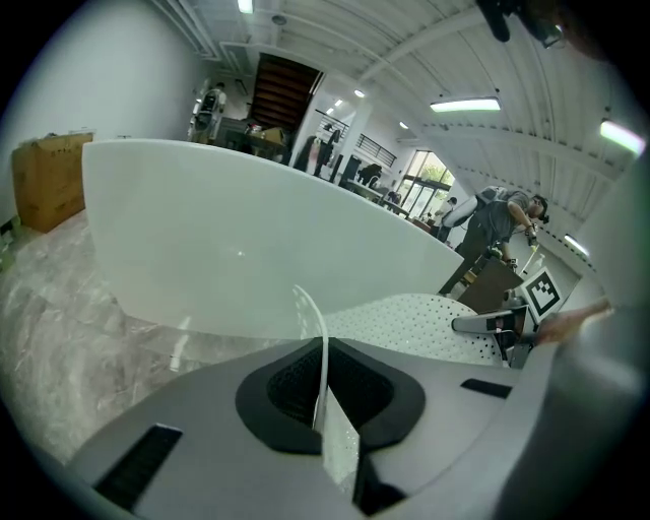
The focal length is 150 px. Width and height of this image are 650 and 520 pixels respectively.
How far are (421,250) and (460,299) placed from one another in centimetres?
137.6

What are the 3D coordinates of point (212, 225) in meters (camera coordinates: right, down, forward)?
(-0.240, -0.073, 0.284)

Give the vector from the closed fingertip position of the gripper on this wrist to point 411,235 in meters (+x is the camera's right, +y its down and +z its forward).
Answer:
(0.257, -0.129, 0.321)

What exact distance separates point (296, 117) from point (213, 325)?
5154 millimetres

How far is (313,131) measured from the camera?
3.238 meters

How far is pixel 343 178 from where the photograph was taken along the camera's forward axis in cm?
325.3

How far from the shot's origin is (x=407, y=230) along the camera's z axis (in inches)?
16.48

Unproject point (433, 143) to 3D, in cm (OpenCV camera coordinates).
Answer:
(287.6, -309.3, 300.9)

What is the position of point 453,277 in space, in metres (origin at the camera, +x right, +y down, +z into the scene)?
(1.417, 0.199, 1.406)

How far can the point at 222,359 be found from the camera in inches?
16.58

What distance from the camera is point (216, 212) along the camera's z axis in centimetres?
27.2

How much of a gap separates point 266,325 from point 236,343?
14.5 cm

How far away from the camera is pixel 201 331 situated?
42.8cm

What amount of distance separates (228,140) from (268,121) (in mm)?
2635

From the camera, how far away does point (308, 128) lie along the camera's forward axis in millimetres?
2813

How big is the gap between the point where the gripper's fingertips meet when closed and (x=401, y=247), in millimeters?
427

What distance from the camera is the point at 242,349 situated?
47.2 cm

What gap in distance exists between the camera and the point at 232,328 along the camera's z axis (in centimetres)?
45.9

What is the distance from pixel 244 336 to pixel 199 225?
1.384 feet

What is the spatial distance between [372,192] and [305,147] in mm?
1769
